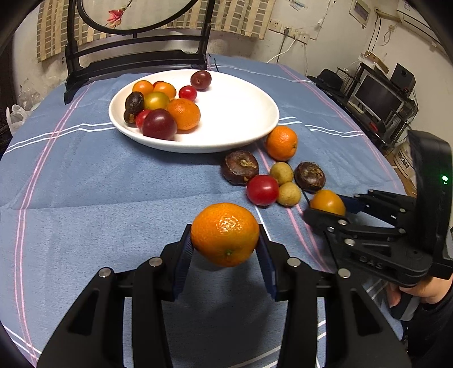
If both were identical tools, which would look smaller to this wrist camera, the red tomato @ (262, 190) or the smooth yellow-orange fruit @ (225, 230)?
the red tomato

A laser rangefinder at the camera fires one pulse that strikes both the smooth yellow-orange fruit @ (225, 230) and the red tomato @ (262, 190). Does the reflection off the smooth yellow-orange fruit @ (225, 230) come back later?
no

